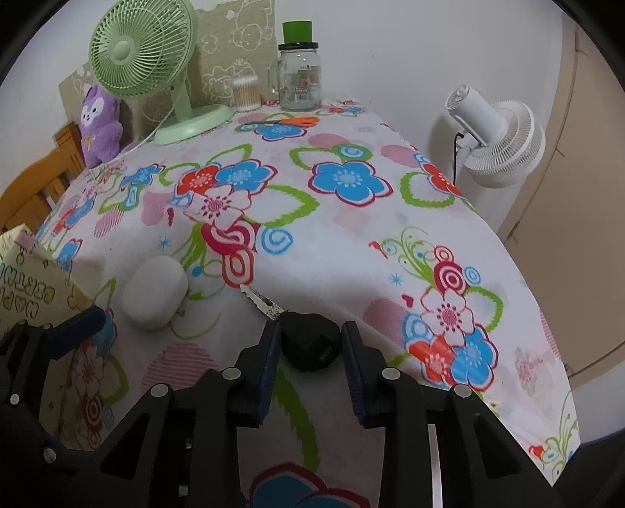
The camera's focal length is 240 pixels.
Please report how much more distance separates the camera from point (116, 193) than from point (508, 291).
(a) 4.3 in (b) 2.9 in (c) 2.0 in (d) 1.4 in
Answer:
a
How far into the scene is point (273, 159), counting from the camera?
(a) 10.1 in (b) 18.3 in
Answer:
a
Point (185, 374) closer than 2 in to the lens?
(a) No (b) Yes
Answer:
a
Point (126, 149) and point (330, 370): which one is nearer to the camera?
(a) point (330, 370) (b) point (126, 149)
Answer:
a
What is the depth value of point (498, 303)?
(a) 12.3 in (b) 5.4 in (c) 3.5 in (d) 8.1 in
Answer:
b
